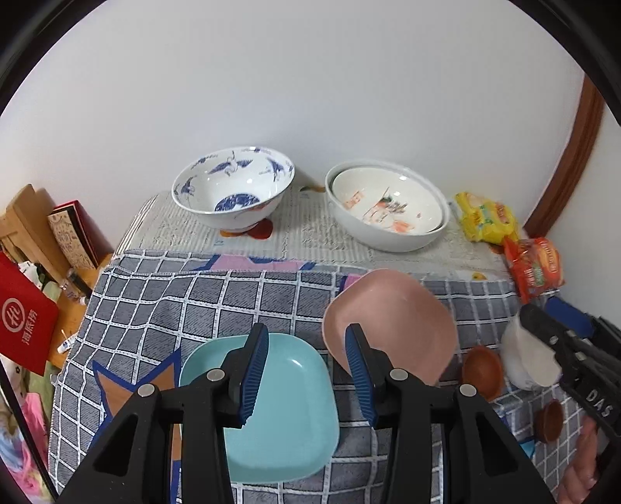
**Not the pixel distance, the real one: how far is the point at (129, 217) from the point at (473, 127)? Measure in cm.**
79.0 centimeters

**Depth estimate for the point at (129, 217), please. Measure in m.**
0.469 meters

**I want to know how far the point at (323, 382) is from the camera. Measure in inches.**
7.9 inches

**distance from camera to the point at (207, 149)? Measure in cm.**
36.8 centimeters

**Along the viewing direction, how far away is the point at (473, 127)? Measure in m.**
0.312 meters

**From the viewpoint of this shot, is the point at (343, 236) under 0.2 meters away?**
no

